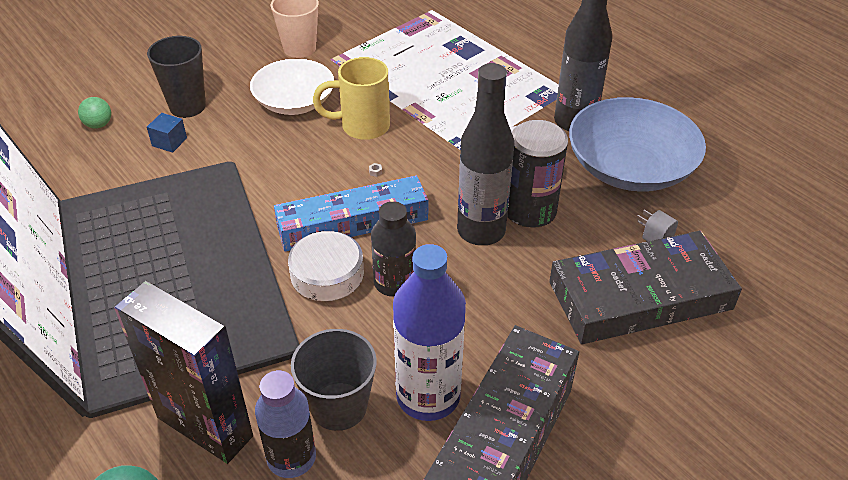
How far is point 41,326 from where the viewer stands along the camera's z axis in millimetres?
851

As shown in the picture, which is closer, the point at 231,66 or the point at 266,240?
the point at 266,240

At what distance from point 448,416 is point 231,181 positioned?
43.6 cm

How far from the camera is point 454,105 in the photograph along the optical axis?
124.8 centimetres

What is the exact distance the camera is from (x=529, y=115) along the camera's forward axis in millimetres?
1233

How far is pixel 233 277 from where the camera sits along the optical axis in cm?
100.3

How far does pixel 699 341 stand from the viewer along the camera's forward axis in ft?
3.136

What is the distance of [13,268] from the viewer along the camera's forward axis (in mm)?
845

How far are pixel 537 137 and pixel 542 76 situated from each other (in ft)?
1.049

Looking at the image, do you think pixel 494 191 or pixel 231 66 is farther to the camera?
pixel 231 66

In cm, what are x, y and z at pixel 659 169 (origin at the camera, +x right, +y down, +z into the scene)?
(30.9, -9.2, 114.7)

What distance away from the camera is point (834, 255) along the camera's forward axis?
1.046 metres

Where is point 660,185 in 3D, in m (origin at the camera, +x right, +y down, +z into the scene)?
(0.290, -0.067, 1.072)

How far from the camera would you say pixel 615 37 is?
1.372 m

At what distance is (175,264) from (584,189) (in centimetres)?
51.6

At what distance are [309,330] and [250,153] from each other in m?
0.319

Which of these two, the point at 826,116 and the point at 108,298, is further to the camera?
the point at 826,116
